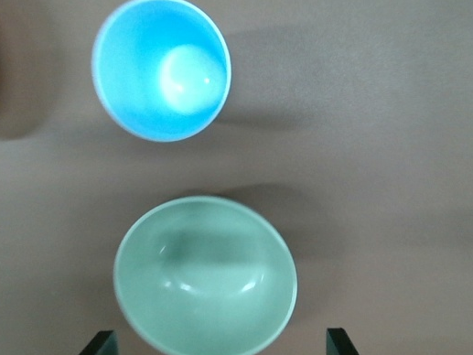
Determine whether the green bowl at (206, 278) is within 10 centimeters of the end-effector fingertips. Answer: No.
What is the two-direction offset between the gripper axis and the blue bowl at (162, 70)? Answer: Left: 2.1 inches, up: 5.9 inches.
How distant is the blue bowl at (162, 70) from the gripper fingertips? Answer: Roughly 8.1 inches.
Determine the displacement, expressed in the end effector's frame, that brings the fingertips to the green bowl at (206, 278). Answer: Left: 0.9 inches, down: 0.9 inches, forward: 5.9 inches.
